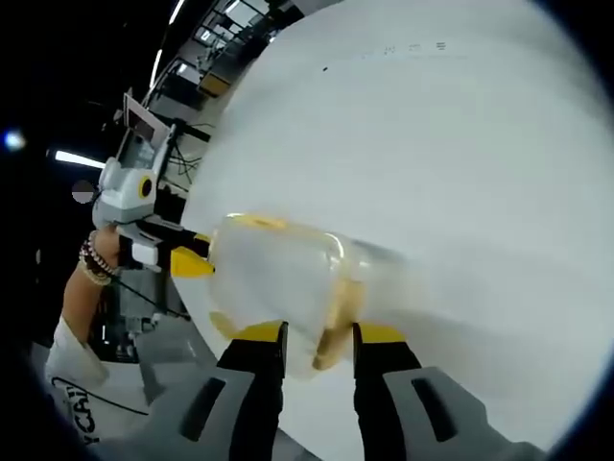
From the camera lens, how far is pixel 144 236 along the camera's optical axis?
0.569ft

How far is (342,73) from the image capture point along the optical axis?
0.846ft

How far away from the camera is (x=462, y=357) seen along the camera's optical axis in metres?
0.11

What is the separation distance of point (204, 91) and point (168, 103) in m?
1.23

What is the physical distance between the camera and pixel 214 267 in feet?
0.66

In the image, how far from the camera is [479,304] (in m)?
0.11

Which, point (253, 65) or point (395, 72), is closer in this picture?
point (395, 72)

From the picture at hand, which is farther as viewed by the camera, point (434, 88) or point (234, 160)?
point (234, 160)

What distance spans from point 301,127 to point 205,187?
0.35 m

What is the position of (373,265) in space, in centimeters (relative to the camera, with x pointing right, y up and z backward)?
(5.3, -2.9, -17.7)

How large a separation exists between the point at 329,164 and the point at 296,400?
0.977ft

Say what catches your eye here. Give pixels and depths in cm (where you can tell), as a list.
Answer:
- container [272, 275]
- table [441, 153]: 15.2 cm
- bracelet [91, 261]
- yellow latch [335, 312]: 11.2 cm

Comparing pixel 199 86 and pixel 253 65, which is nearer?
pixel 253 65

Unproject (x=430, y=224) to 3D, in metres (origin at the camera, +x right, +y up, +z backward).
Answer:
(0.097, 0.007, -0.152)

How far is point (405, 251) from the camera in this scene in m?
0.16

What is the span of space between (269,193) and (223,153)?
0.949 ft

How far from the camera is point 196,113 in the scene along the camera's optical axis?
4.22 m

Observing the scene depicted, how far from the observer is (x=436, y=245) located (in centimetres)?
14.6
